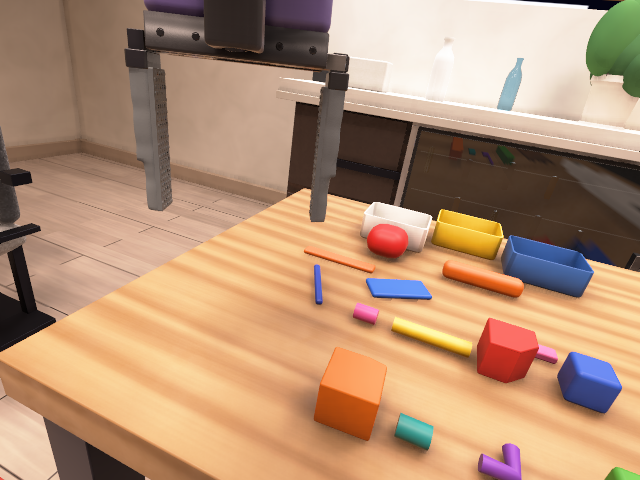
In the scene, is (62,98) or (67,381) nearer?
(67,381)

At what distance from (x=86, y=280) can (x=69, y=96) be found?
2836mm

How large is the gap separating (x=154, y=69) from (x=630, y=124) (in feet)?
7.61

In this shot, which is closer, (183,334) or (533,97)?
(183,334)

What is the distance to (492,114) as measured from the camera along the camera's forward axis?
149.4cm

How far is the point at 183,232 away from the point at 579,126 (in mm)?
2251

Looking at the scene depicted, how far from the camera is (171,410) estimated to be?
11.87 inches

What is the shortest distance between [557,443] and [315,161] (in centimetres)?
33.1

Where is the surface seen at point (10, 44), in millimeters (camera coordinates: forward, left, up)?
(3088, 2668, 1685)

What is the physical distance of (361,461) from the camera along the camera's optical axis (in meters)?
0.28

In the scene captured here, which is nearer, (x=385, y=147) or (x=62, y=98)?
(x=385, y=147)

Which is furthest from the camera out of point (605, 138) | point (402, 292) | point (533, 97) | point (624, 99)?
point (533, 97)

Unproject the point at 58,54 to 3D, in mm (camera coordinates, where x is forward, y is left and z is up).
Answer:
(3457, 2523, 1790)

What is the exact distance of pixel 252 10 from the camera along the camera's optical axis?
0.20 m

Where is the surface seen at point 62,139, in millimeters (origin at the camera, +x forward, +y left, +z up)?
(3708, 2665, 1040)

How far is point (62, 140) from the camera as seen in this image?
371.0 centimetres

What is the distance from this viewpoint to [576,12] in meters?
1.72

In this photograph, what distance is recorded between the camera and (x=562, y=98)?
185.4 cm

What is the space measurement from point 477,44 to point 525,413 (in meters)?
2.07

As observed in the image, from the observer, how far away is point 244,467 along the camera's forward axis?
26.7cm

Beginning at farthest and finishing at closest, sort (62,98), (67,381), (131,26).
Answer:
(62,98) > (131,26) > (67,381)

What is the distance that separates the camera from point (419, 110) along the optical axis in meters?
1.59

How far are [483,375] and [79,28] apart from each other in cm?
444.8
